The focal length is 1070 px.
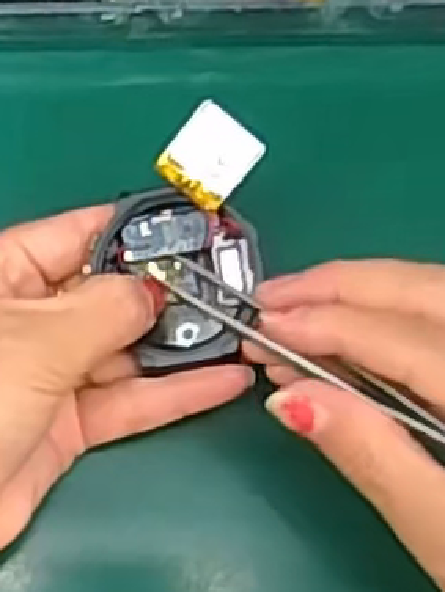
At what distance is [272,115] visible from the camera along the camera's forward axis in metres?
0.367

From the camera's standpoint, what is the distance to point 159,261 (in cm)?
30.7

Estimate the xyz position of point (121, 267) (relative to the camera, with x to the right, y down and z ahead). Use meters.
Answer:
(-0.029, -0.008, 0.306)

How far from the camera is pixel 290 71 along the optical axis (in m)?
0.367

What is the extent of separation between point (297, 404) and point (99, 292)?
2.40 inches

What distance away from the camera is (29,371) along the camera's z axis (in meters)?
0.261

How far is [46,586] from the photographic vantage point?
0.309 metres

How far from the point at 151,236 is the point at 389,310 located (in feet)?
0.240

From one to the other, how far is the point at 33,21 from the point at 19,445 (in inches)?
6.00

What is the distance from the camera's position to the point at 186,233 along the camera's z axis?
1.004 feet

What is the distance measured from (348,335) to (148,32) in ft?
0.466

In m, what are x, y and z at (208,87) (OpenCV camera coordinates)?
(-0.005, -0.068, 0.359)

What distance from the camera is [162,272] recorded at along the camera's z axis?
30.9 cm

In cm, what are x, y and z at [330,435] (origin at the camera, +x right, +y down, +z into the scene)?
(2.6, 3.4, 26.0)

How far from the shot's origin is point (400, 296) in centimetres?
27.4

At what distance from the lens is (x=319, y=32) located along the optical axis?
0.366 meters

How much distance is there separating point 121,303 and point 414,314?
0.075m
